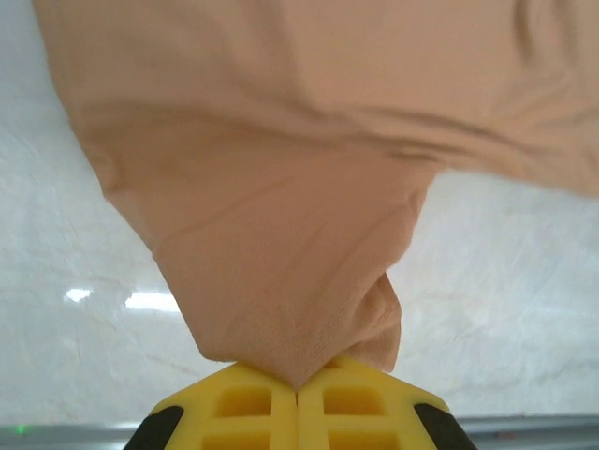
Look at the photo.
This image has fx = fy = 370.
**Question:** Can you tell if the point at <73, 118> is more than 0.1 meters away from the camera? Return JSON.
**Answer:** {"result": true}

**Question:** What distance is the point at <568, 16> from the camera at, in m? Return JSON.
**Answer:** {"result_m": 0.218}

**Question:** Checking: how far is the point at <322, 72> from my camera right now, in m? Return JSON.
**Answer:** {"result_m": 0.187}

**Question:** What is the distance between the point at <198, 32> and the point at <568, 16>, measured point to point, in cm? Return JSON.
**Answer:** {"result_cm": 21.7}

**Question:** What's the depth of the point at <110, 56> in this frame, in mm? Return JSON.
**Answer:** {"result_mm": 161}

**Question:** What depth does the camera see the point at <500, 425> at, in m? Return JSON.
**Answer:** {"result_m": 0.283}

